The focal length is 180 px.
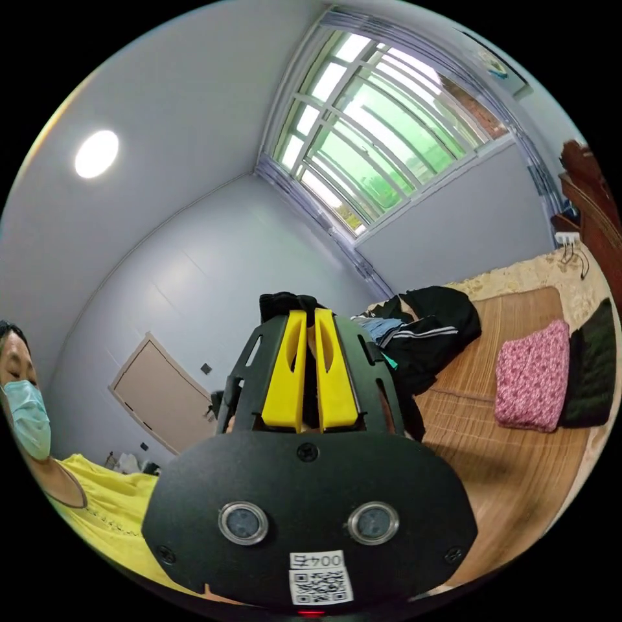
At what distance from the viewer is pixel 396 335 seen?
3.938 ft

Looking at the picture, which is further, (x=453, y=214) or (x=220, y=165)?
(x=220, y=165)

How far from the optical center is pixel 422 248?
2.143 m

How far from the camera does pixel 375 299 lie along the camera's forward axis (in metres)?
3.424

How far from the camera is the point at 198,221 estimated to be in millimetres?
2419

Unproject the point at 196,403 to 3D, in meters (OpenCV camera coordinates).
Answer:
(-1.750, 1.330, 2.200)

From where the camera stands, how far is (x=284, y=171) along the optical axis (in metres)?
2.563

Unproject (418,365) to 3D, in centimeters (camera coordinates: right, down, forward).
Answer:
(67.7, 31.6, 101.7)

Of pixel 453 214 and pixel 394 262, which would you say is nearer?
pixel 453 214

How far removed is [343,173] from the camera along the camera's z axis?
2285 mm

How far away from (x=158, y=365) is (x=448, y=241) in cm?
433.4

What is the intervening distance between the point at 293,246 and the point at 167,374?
2.909 meters

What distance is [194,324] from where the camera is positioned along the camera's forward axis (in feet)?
7.635

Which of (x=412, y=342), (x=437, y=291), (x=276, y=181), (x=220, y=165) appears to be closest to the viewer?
(x=412, y=342)

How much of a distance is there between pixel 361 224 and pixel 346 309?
5.043 ft

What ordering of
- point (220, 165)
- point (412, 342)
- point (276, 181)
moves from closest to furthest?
point (412, 342) < point (220, 165) < point (276, 181)

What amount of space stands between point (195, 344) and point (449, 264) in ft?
12.343

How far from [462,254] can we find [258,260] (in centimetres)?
295.7

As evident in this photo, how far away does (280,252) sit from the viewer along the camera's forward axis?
2.910 m

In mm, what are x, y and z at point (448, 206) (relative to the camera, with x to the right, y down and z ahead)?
(1551, -1249, 1492)

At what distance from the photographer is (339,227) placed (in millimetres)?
3032

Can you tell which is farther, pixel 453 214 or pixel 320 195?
pixel 320 195

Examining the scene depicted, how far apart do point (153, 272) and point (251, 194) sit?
2.186 m
